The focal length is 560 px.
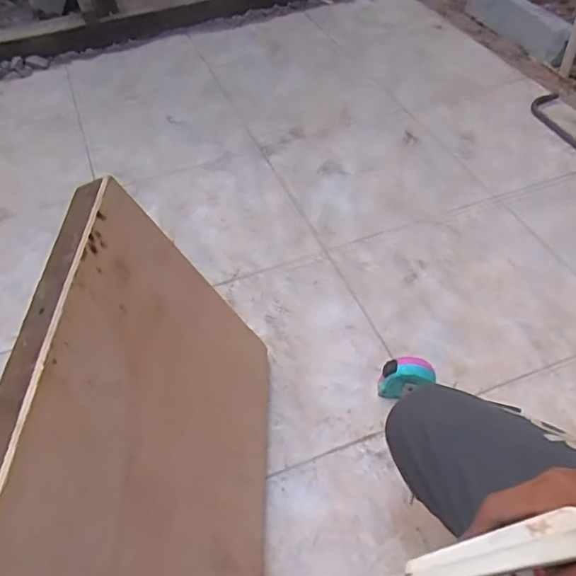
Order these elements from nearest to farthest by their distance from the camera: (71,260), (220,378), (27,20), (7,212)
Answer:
1. (71,260)
2. (220,378)
3. (7,212)
4. (27,20)

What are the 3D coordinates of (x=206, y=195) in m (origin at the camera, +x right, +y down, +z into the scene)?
(-0.189, -0.213, 1.305)

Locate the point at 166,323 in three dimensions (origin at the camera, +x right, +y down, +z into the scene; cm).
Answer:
(-15.0, 4.3, 69.7)

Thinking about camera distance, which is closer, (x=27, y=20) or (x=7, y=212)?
(x=7, y=212)

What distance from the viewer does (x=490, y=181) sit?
1.26 metres

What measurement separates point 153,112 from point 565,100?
3.619 feet

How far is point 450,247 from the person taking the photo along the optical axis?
1096mm

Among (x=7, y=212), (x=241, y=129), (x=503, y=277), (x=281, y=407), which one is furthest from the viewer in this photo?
(x=241, y=129)

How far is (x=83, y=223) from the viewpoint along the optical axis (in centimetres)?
63.4

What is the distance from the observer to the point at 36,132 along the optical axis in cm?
154.4

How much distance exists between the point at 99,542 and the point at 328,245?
0.78 meters

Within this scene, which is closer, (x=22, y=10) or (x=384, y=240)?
(x=384, y=240)

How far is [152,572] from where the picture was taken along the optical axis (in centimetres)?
53.1

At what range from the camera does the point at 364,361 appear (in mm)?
935

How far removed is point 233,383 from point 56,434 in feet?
1.11

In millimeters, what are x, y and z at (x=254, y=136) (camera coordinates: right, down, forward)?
(-87, -393, 1467)

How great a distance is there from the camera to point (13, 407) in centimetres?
48.8

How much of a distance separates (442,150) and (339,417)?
76.7 cm

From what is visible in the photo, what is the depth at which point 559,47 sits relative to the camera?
1.59 m

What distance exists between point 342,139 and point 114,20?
971mm

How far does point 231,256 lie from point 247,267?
44mm

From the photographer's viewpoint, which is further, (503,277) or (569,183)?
(569,183)

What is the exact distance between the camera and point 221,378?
0.77 m
